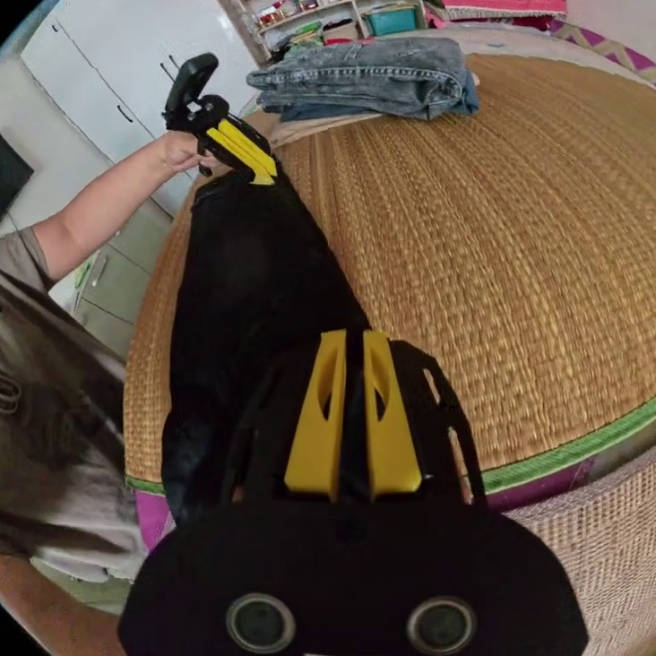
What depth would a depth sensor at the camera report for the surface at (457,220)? 0.232 m
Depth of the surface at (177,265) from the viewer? 0.409 m
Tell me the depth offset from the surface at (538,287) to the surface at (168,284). 0.222 m
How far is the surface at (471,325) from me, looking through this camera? 0.189 m
